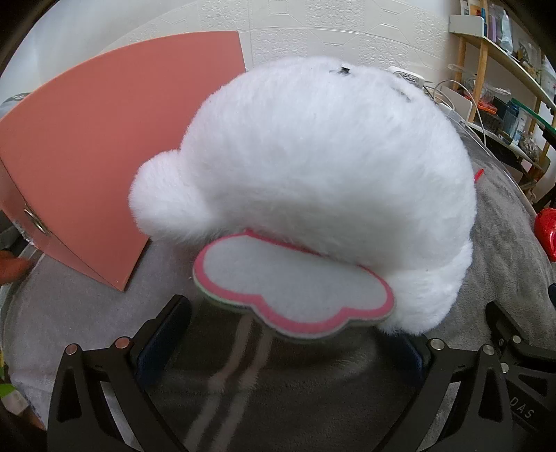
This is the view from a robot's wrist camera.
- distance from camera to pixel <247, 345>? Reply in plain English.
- 10.1 cm, roughly.
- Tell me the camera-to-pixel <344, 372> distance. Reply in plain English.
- Around 8.8 cm.
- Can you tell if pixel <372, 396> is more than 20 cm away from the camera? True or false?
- False.
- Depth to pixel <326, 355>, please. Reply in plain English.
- Looks like 9.6 cm.
